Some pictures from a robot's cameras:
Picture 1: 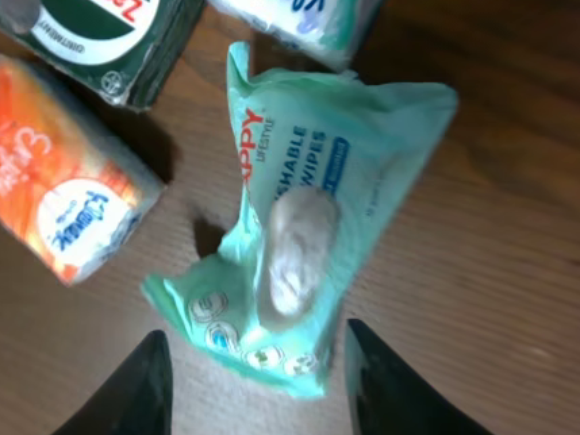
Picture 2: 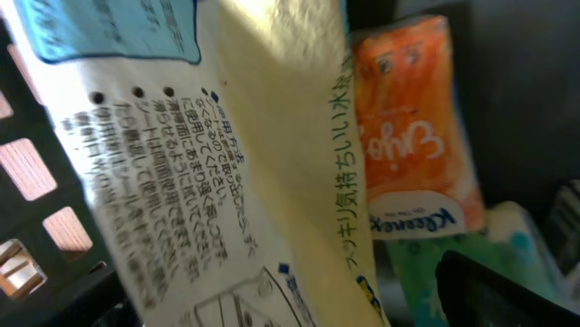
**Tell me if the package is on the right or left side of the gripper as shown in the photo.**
right

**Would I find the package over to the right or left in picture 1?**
left

